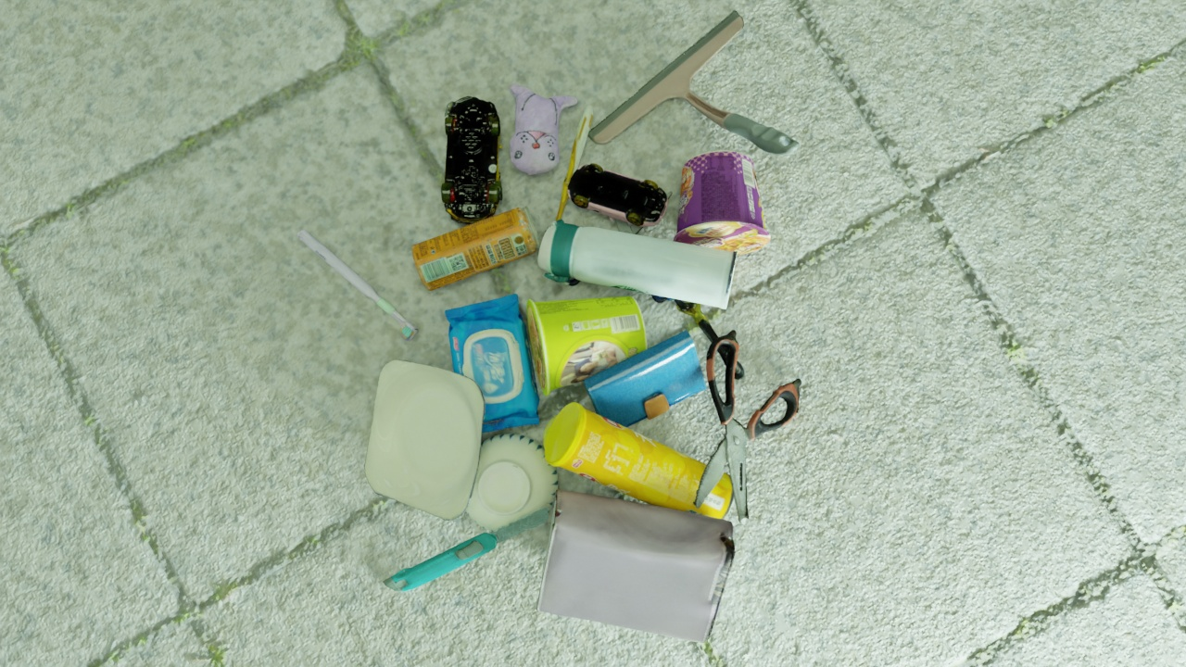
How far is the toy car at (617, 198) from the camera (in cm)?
101.3
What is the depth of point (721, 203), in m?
0.946
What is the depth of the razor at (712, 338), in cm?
101.6
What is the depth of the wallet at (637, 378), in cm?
97.4
